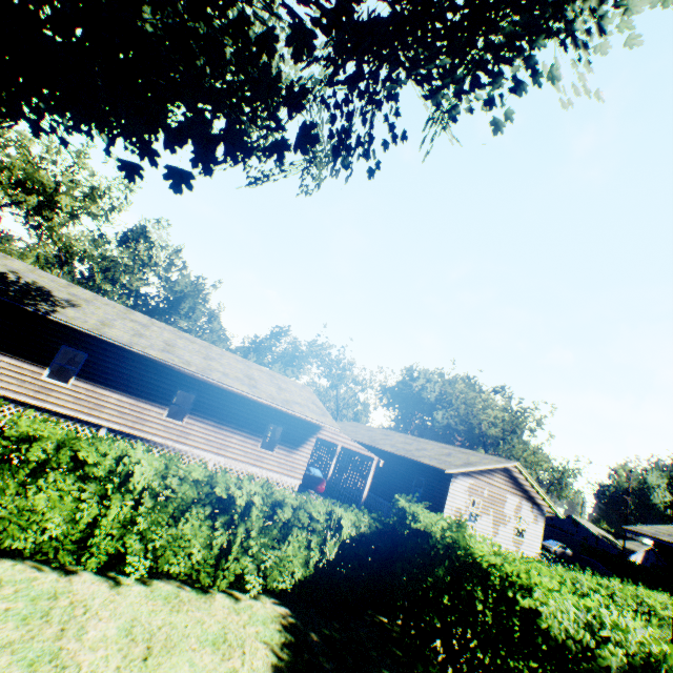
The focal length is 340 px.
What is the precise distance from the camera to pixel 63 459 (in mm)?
5984

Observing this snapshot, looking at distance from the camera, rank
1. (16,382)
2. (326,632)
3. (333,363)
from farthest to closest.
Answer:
(333,363), (16,382), (326,632)

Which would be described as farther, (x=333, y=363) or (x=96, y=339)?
(x=333, y=363)

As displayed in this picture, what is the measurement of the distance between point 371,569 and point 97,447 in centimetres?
726

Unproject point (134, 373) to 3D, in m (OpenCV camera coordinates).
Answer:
(-9.46, 1.74, 15.73)

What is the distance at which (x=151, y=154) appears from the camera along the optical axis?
7.60m

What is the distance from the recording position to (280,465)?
731 inches

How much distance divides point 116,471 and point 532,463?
3642 inches

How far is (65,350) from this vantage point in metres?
22.5

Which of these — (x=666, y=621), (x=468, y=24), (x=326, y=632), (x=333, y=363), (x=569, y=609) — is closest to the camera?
(x=569, y=609)

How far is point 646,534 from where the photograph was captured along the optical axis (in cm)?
1058

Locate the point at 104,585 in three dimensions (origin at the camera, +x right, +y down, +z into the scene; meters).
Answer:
(-4.26, 4.56, 6.18)

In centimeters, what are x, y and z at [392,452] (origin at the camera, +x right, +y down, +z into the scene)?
(410, 847, 2453)

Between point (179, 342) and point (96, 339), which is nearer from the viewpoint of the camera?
point (96, 339)

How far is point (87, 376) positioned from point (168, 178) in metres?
11.3

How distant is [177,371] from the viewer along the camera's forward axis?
16.6 m

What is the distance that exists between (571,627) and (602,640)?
0.51m

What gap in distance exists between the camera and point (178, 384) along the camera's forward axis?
16.6 meters

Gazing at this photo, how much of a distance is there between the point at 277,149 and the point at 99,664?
9973 mm

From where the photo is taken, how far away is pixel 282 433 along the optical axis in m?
18.8

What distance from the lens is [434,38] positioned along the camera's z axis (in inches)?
233

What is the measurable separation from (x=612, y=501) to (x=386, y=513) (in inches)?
3244

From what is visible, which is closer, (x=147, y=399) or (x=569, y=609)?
(x=569, y=609)
